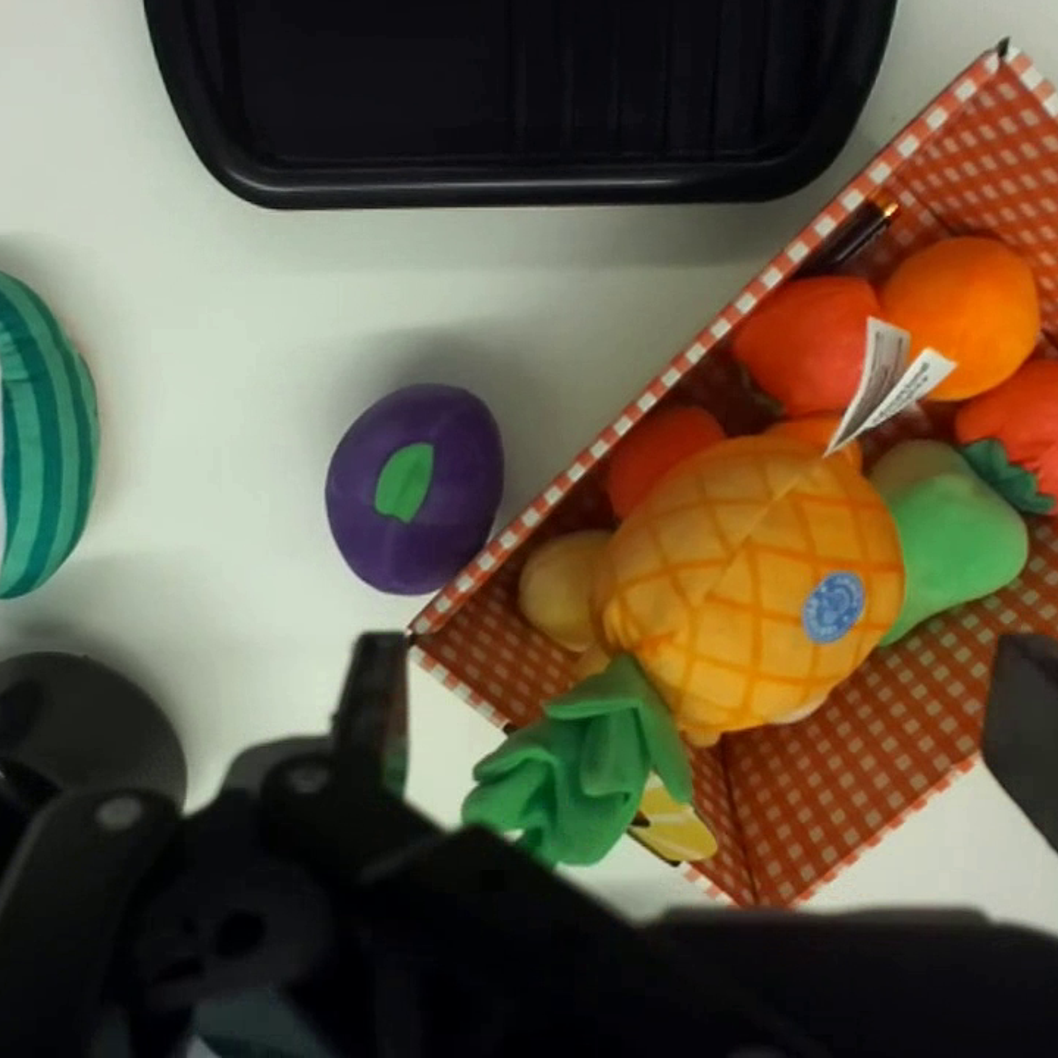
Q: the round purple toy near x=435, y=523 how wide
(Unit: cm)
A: 6.6cm
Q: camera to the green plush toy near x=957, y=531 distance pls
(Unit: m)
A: 0.378m
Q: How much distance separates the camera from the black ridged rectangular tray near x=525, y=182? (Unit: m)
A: 0.388m
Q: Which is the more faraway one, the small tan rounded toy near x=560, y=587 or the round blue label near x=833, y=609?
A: the small tan rounded toy
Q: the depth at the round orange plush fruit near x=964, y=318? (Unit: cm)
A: 37.2cm
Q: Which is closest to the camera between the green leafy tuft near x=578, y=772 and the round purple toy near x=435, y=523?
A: the green leafy tuft
